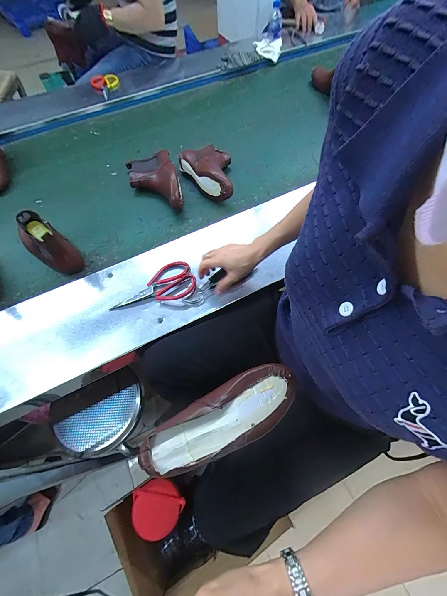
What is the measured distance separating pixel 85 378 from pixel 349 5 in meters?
1.946

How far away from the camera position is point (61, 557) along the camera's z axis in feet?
3.043

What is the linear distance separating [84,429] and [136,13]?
1.327 m

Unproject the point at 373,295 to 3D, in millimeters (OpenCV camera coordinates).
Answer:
(120, -2, 195)

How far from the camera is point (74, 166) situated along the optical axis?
0.820 metres

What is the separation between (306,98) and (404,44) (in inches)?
39.08

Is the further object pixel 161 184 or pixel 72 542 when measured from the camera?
pixel 72 542

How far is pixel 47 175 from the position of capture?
79.3cm

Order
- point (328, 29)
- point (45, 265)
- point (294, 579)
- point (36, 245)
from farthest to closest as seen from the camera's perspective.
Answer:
point (328, 29) → point (45, 265) → point (36, 245) → point (294, 579)

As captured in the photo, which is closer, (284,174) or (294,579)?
(294,579)

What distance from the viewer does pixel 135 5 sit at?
2.535ft

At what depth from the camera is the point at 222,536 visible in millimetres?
391

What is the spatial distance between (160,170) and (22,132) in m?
0.572

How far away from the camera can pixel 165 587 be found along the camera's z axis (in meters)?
0.750

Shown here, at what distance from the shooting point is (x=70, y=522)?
965 millimetres

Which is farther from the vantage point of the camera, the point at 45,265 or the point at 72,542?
the point at 72,542

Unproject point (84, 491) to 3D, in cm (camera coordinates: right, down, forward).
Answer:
(-58.0, 80.8, 102.2)

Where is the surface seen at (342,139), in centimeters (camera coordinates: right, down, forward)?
(10.3, -13.7, 21.2)

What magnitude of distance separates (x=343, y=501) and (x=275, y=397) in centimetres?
46.0

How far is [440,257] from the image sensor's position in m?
0.166

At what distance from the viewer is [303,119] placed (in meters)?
0.900

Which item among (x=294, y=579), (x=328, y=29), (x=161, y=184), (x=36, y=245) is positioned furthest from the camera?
(x=328, y=29)

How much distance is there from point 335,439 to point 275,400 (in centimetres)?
17.5
